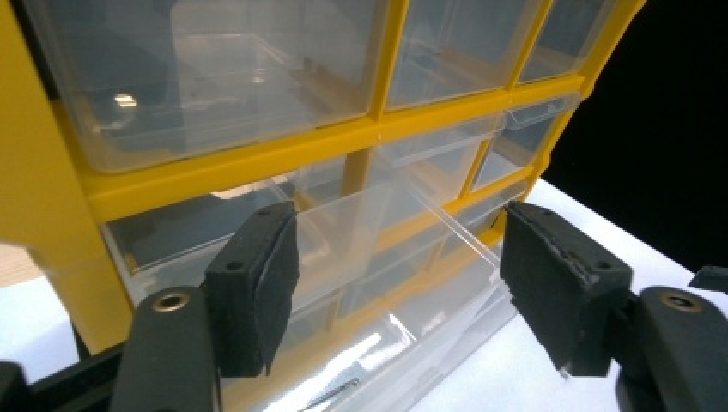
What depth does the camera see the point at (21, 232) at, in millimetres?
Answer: 98 mm.
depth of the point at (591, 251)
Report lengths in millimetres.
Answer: 75 mm.
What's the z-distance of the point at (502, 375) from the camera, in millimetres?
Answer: 326 mm.
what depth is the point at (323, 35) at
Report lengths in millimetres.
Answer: 139 mm.
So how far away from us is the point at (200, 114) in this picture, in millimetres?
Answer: 126 mm.
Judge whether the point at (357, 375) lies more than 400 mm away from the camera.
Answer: No.
